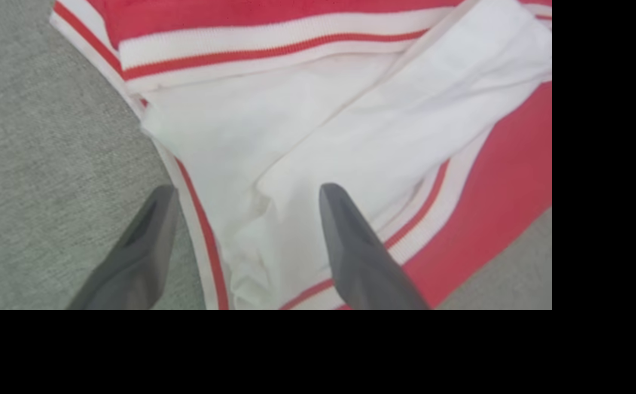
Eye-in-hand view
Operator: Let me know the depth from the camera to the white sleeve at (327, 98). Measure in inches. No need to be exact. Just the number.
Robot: 5
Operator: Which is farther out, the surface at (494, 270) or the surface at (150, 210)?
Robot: surface at (494, 270)
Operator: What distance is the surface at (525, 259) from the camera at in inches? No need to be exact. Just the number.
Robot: 7
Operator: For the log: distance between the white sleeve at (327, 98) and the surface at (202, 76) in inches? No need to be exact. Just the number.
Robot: 2
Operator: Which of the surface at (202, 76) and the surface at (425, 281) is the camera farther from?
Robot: surface at (425, 281)
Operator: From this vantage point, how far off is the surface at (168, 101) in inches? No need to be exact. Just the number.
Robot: 5
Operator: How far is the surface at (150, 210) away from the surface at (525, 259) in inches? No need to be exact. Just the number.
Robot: 7
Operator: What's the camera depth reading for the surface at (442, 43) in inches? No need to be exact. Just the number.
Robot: 5
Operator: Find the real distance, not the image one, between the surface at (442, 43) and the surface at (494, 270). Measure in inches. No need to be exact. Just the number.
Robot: 4
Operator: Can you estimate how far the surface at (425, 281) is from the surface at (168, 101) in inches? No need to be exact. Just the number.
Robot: 5
